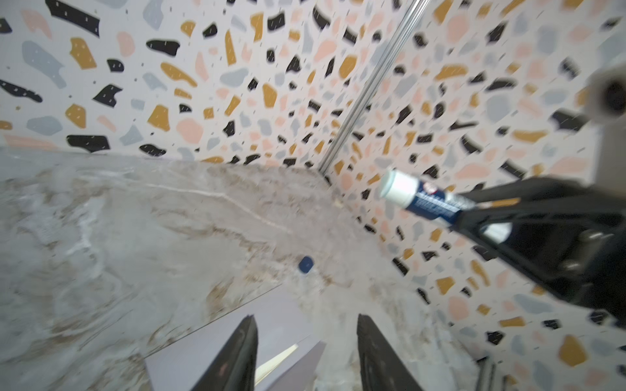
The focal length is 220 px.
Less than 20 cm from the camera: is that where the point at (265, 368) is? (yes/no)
no
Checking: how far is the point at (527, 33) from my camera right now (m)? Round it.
0.50 m
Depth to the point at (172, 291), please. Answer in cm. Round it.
32 cm
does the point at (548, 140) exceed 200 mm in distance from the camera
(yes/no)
yes
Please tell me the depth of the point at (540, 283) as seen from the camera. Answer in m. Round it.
0.15 m
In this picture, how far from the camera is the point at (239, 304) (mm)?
349 mm
